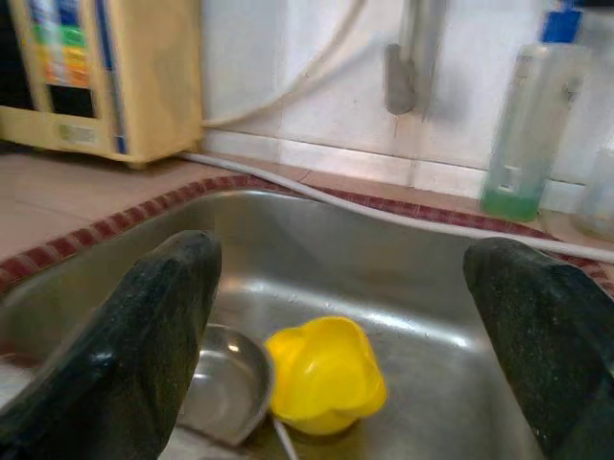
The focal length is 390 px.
[request] what is distance of the yellow bowl to the camera
Round it. Reply in plain English.
[reply] The range from the camera to the yellow bowl is 37 cm.
[request] Measure point (x=281, y=403) to point (x=472, y=379), straight line. Round it. Reply in plain English.
[reply] The estimated distance from point (x=472, y=379) to point (x=281, y=403) is 22 cm.
[request] Q: distance between point (x=328, y=420) and point (x=295, y=89)? Round it. Reply in plain English.
[reply] Between point (x=328, y=420) and point (x=295, y=89), the distance is 40 cm.
